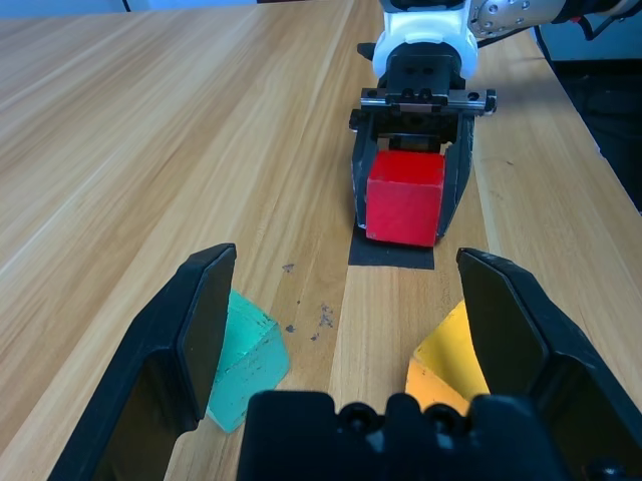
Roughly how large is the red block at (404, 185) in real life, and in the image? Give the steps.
Actual size ≈ 5.2 cm
Edges: (398, 243), (409, 152)
Size in pixels = sqrt((409 - 398)^2 + (243 - 152)^2) = 92 px
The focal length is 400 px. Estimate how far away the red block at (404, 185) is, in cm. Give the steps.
Distance from the camera = focal length * actual size / size in pixels = 400 * 5.2 / 92 = 22.6 cm
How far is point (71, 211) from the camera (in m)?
0.294
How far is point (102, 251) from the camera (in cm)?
25.9
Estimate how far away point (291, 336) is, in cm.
20.0
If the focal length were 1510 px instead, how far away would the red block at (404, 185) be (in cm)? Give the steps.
Distance from the camera = focal length * actual size / size in pixels = 1510 * 5.2 / 92 = 85.3 cm
